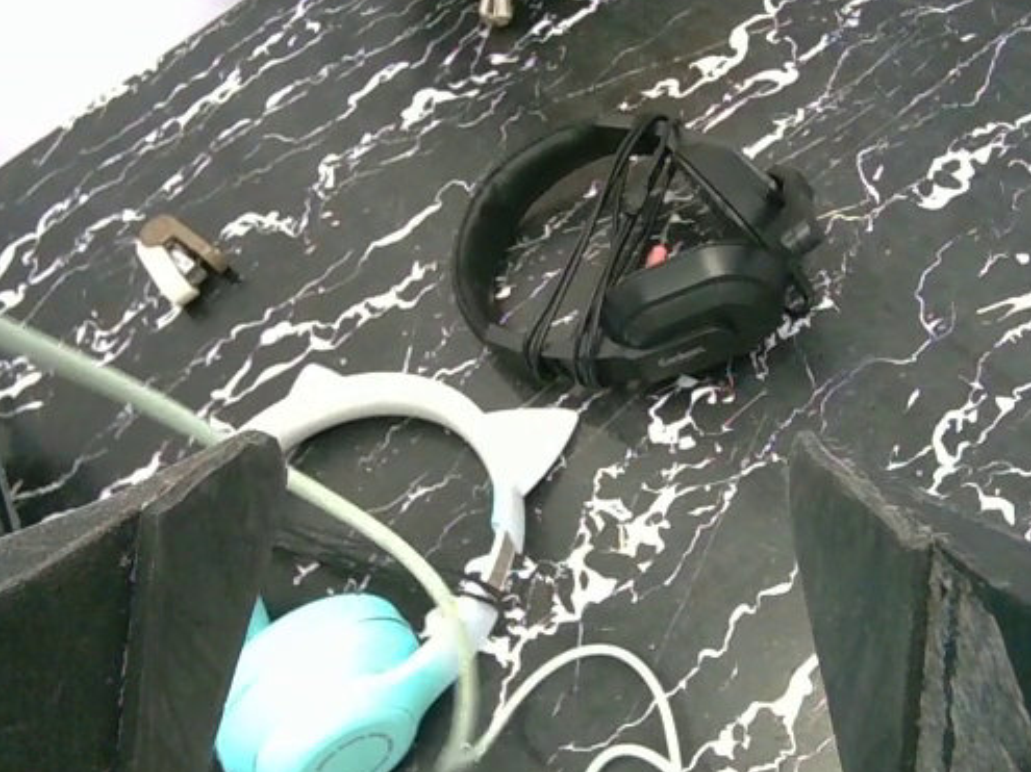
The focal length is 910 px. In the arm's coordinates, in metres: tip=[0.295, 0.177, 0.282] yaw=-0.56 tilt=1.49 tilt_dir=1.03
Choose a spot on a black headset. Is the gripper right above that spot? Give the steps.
Black headset: pixel (682, 313)
Where the gripper would land: (730, 759)
Gap right in the picture ≈ 0.006 m (measured in the arm's xy plane; from this camera angle, the point appears left of the landing spot)
Gap up in the picture ≈ 0.175 m
Picture right, in the arm's axes = (cos(yaw), sin(yaw)) = (cos(-0.56), sin(-0.56)) = (0.847, -0.531)
Picture up, in the arm's axes = (-sin(yaw), cos(yaw)) = (0.531, 0.847)
Move = gap right × picture right + gap up × picture up = 0.006 × (0.847, -0.531) + 0.175 × (0.531, 0.847) = (0.098, 0.145) m
New position = tip + move = (0.295, 0.177) + (0.098, 0.145) = (0.393, 0.322) m
Distance to move = √(0.098² + 0.145²) = 0.175 m
Lined up (within 0.02 m)? 0.175 ≥ 0.02, so no
